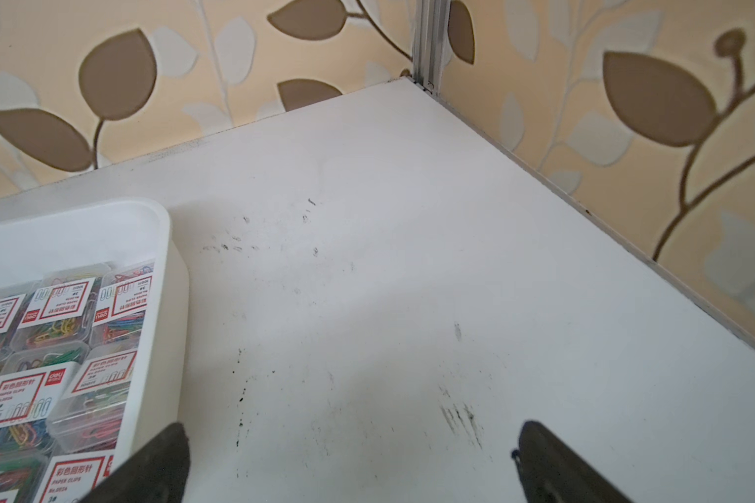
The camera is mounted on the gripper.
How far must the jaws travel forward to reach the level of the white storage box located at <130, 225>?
20.4 centimeters

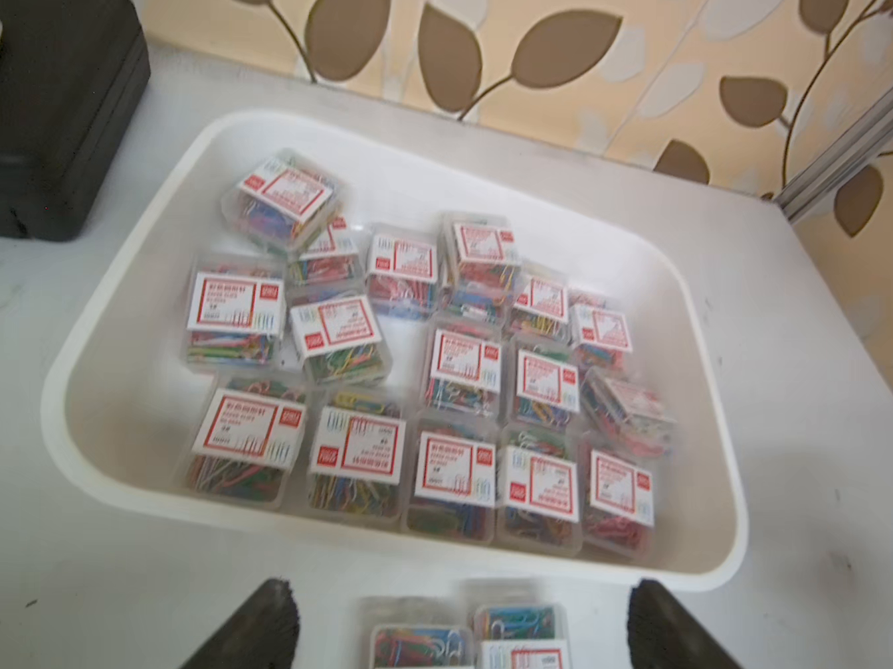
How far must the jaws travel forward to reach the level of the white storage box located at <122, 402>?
12.3 centimeters

